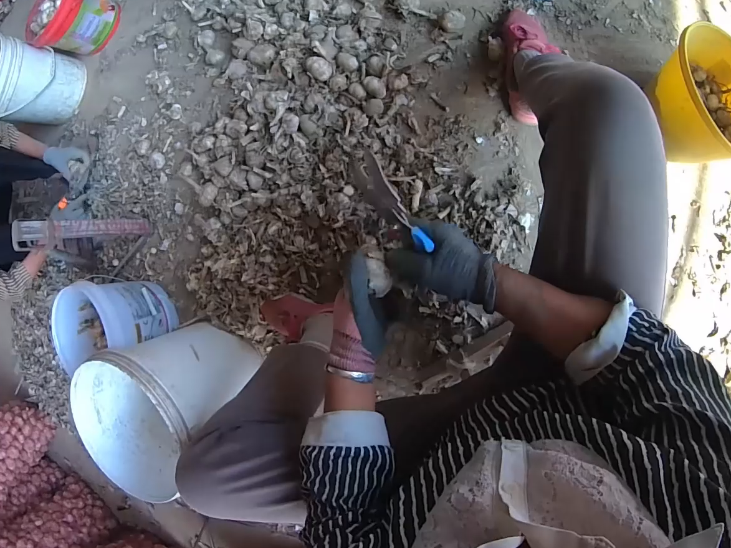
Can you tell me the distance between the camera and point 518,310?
0.376 m

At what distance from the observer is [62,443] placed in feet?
3.888

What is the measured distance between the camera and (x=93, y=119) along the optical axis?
2.987ft

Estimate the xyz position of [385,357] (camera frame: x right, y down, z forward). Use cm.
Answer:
(4.3, 17.2, 78.6)

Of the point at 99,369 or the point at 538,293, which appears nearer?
the point at 538,293

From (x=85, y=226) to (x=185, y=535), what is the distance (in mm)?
1095

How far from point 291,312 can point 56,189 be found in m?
0.984

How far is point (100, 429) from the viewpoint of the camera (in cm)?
61.6

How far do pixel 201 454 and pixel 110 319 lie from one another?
0.407 metres

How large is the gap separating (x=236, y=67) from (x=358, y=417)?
784 millimetres

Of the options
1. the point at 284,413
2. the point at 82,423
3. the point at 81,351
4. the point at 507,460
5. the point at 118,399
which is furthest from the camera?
the point at 81,351

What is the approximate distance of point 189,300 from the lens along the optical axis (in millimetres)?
903

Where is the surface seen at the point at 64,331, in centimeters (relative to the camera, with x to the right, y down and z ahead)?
(-72.0, 13.6, 70.6)

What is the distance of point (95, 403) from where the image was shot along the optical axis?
2.037ft

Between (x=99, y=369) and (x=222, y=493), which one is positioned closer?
(x=222, y=493)

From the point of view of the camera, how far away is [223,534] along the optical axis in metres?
0.933

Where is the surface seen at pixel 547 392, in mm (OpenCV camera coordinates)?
(205, 124, 372)

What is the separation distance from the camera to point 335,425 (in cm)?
41.6

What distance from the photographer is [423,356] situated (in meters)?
0.781

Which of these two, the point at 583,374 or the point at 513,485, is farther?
the point at 583,374

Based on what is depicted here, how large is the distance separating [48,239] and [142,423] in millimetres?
482

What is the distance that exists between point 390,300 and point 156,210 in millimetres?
718

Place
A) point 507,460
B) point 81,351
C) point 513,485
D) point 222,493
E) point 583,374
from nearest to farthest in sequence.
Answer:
point 513,485 → point 507,460 → point 583,374 → point 222,493 → point 81,351
